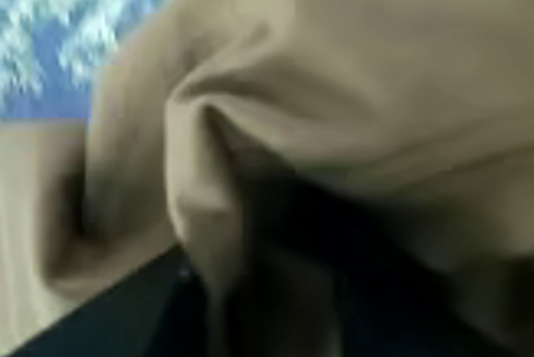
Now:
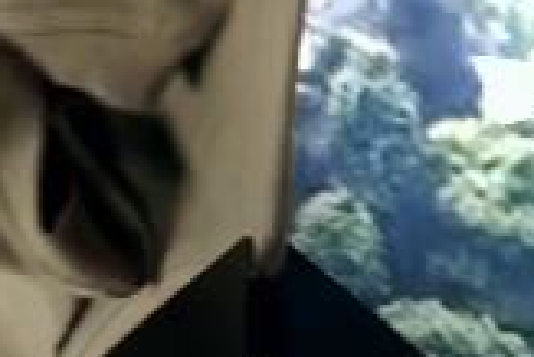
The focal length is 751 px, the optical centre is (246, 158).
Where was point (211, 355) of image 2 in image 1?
on the gripper
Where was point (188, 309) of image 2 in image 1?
on the gripper
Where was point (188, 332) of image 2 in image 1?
on the gripper
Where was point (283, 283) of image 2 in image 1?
on the gripper
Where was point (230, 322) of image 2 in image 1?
on the gripper
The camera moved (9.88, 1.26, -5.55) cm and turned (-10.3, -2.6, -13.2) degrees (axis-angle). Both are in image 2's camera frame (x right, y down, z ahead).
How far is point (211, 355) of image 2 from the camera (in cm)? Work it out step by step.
In image 1: it moves with the camera, so can't triangulate
Depth by eye ≈ 11.0 cm
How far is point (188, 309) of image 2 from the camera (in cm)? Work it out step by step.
In image 1: it moves with the camera, so can't triangulate
Depth by eye ≈ 12.5 cm
